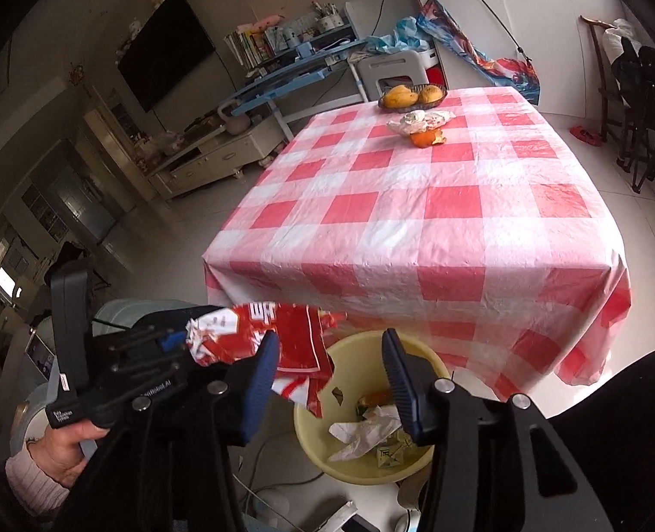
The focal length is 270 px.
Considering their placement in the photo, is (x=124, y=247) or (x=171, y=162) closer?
(x=171, y=162)

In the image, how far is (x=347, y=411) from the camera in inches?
17.92

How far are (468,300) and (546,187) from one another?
0.480ft

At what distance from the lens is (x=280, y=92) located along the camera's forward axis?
1025mm

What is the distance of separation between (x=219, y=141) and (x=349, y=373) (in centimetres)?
182.4

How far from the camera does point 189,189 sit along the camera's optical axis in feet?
7.155

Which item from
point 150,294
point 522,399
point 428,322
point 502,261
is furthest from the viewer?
point 150,294

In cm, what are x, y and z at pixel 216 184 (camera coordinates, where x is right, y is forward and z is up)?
(-93.7, 204.1, 69.8)

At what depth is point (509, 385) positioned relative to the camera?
0.932 feet

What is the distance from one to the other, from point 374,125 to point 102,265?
3705 millimetres

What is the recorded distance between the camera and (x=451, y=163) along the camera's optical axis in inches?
10.82

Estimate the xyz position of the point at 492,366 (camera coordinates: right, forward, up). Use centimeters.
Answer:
(23.3, 30.4, -14.1)

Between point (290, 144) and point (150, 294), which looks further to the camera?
point (150, 294)

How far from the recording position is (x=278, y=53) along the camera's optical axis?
1202 mm

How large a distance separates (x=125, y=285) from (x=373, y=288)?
2.256 meters

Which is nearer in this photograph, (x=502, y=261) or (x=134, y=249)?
(x=502, y=261)

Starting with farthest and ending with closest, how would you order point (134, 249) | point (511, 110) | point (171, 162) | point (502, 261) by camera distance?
point (134, 249), point (171, 162), point (511, 110), point (502, 261)

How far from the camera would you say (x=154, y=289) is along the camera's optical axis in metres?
1.394

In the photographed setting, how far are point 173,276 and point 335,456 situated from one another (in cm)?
139.2

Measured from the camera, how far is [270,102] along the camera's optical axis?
1.419 metres

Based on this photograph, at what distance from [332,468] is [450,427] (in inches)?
11.72

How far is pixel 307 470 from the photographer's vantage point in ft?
1.541

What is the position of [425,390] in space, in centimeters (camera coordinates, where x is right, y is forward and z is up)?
(3.2, 7.6, -4.1)
